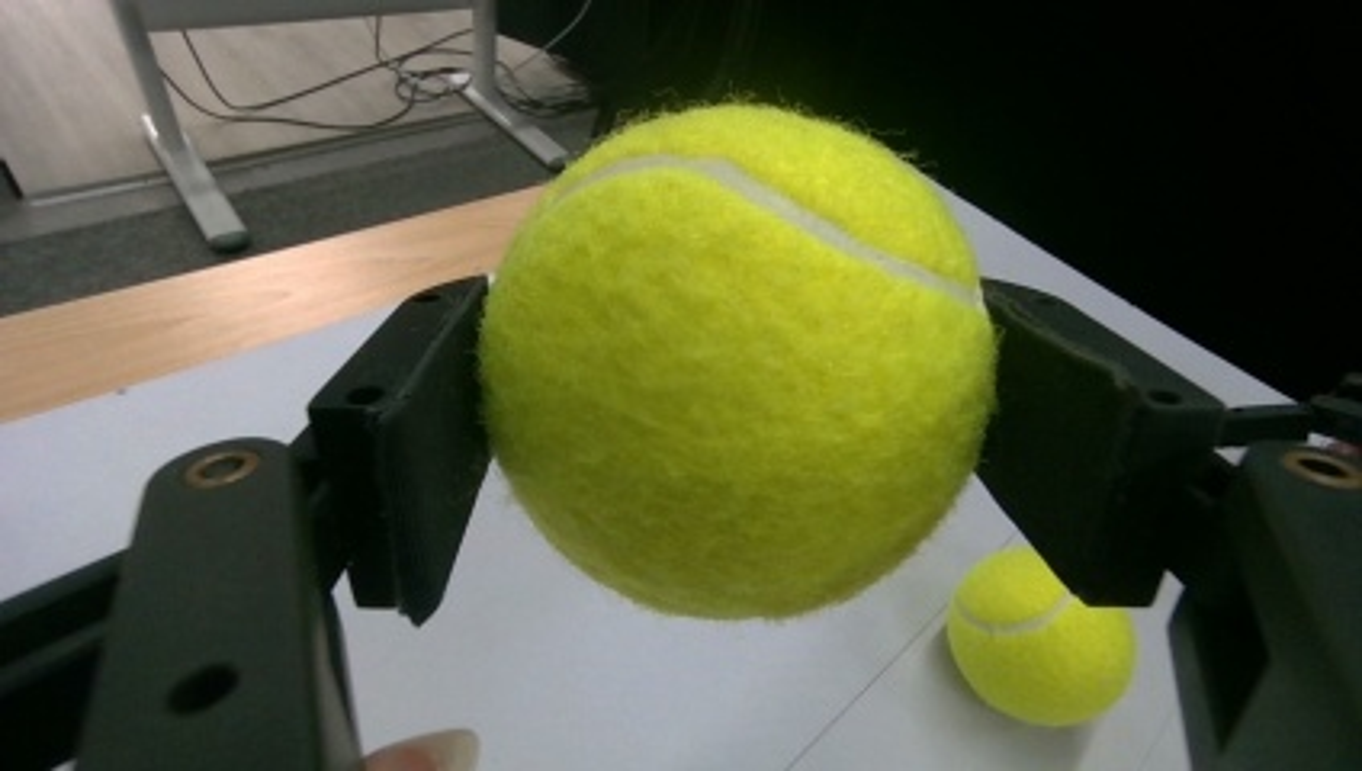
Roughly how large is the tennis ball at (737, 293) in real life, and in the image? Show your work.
Real size ≈ 6.7 cm
Edge pixels: (737, 104), (737, 618)
Apparent size = 618 - 104 = 514 px
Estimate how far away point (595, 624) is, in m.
0.280
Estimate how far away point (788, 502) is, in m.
0.080
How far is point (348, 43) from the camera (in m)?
2.181
